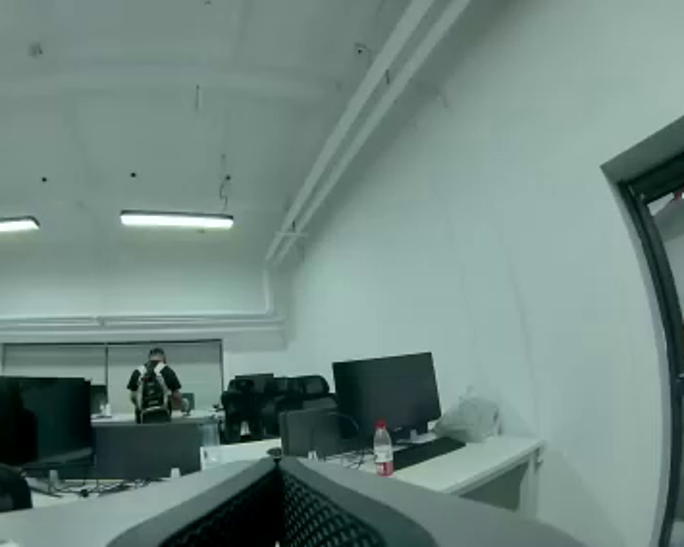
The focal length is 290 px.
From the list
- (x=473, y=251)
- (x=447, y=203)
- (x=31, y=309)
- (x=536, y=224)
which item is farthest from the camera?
(x=31, y=309)

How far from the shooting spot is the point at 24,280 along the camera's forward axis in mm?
2673

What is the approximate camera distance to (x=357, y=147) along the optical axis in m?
2.28

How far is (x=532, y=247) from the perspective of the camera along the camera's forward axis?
1332mm

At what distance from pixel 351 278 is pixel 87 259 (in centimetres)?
377.7

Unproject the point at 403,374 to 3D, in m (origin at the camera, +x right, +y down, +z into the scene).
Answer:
(0.321, 0.496, 1.412)

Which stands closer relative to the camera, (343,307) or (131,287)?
(343,307)

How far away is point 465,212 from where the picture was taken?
171.3 centimetres

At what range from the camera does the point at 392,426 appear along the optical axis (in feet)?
4.18

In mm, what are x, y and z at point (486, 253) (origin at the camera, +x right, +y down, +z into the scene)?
(785, -121, 1572)

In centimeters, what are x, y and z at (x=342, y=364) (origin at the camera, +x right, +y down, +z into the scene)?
(0.8, 41.1, 127.5)

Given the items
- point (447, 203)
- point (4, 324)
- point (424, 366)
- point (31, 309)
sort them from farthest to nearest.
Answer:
point (31, 309) > point (4, 324) > point (447, 203) > point (424, 366)

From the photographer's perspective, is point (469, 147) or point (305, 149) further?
point (305, 149)

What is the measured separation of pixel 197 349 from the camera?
389.5 centimetres

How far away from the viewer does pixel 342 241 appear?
308.8cm

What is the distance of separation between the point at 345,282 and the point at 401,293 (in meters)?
0.89

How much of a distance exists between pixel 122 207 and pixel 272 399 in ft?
9.93

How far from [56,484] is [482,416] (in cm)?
190.8

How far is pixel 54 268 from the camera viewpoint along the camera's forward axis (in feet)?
9.70

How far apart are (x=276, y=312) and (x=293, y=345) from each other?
0.58 meters

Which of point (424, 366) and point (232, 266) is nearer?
point (424, 366)

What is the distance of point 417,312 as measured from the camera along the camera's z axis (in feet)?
6.68

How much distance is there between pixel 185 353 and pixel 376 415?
3.60 metres
